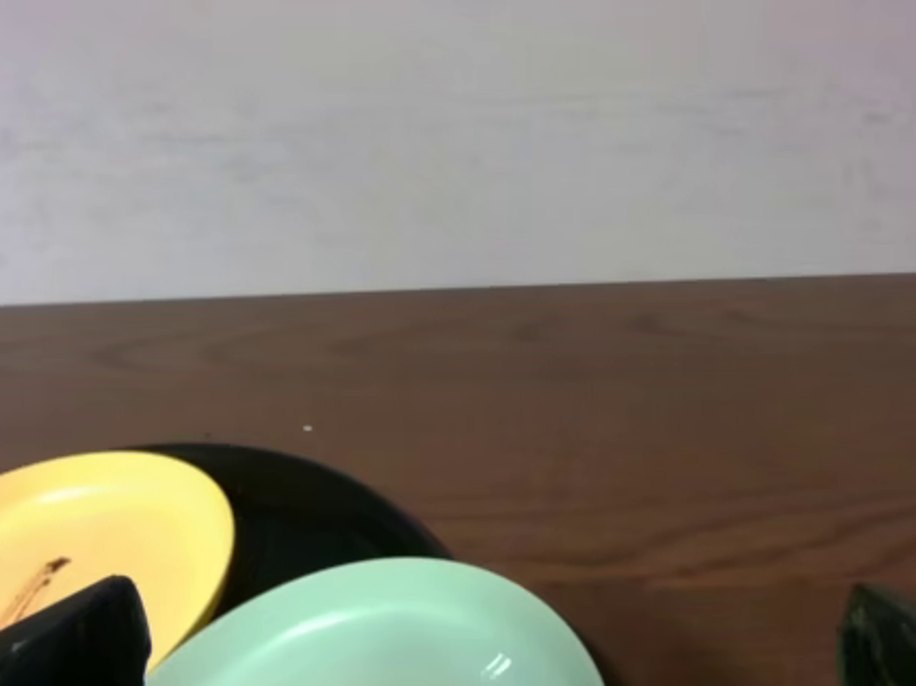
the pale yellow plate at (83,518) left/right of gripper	Left.
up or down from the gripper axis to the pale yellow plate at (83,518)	Down.
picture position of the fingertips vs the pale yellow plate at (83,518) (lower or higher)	Lower.
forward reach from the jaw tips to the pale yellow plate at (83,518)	23.8 centimeters.
